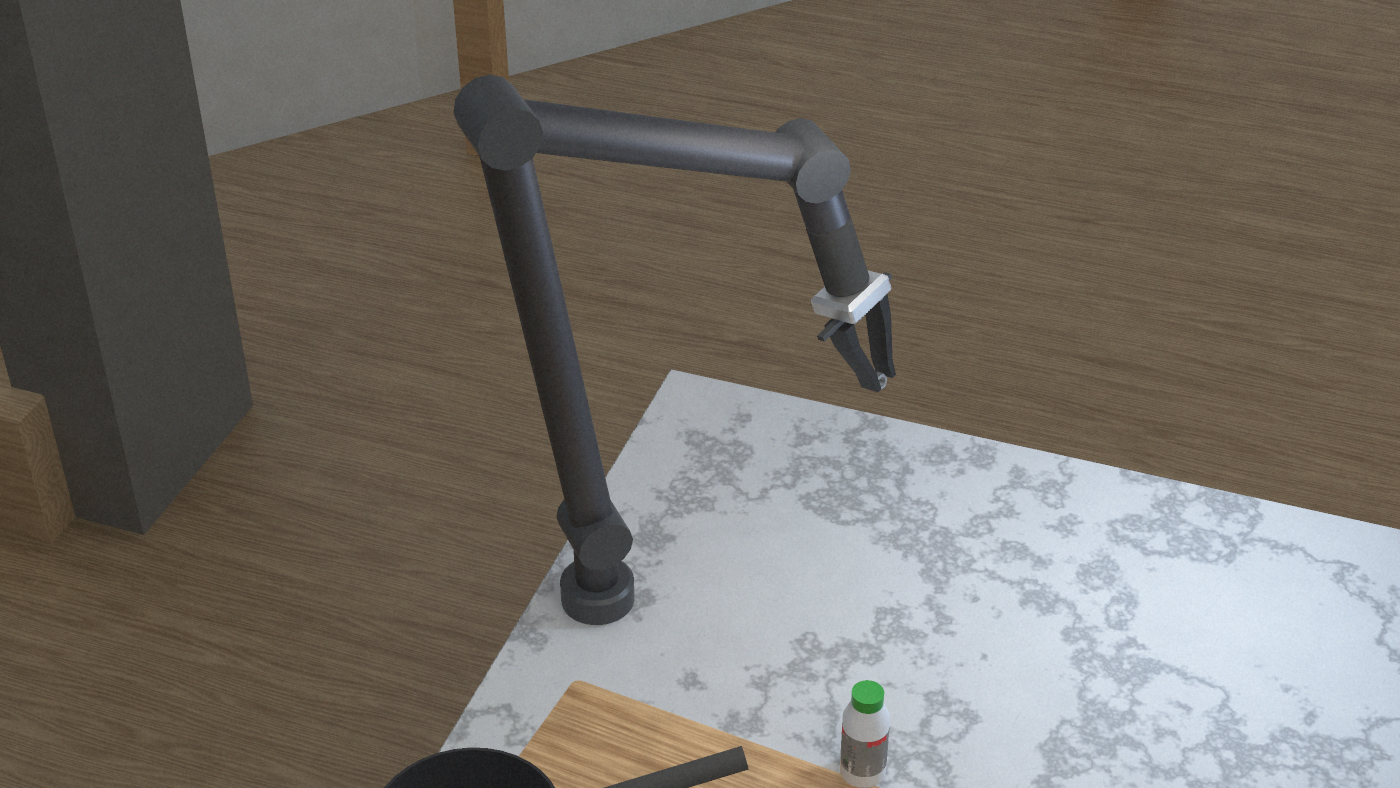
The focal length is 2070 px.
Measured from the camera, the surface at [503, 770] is 1.87 m away.
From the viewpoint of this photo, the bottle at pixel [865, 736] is 1.90 m away.
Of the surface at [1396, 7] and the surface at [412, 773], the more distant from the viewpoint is the surface at [1396, 7].
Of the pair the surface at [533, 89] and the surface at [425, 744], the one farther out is the surface at [533, 89].
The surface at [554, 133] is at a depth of 1.76 m.
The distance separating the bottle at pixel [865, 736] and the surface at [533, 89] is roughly 2.69 m.
